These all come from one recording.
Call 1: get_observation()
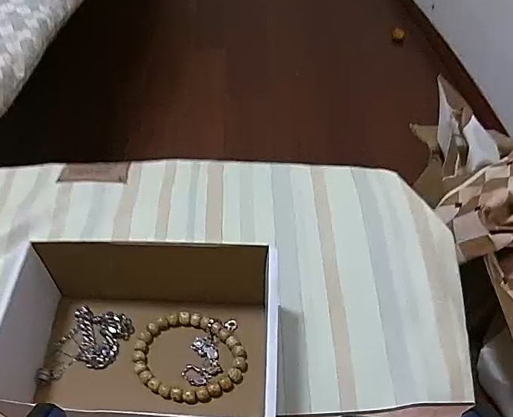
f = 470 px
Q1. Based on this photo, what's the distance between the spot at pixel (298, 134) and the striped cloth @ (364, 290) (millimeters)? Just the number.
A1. 910

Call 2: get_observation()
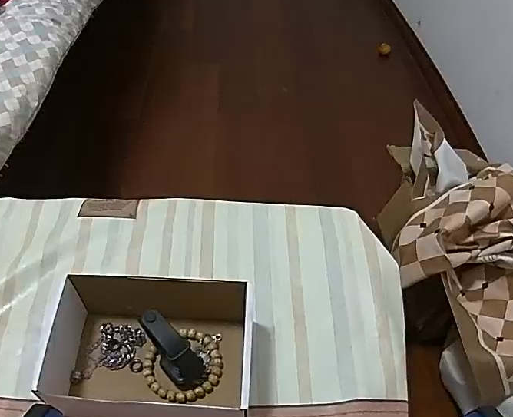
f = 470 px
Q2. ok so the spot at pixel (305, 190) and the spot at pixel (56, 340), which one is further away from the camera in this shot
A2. spot at pixel (305, 190)

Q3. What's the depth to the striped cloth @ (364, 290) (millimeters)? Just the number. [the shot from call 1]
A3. 367

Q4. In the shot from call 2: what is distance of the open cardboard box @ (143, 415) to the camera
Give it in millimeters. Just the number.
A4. 360

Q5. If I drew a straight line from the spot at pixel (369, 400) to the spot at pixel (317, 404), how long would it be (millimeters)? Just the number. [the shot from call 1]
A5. 37

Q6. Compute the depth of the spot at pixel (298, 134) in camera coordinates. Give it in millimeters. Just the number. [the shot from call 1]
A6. 1238

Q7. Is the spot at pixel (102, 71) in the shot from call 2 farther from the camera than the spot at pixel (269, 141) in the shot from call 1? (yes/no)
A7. yes

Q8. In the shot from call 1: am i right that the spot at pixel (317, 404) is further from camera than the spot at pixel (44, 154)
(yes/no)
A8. no

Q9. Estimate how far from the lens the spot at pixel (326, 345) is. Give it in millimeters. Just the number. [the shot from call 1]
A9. 335

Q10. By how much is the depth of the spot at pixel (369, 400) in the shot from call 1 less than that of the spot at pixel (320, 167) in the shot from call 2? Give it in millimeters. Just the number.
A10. 992

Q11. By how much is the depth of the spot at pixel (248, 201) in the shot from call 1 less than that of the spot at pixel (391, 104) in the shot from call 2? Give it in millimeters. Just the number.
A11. 1090

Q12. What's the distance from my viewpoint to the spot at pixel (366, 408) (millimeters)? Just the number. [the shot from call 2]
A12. 406

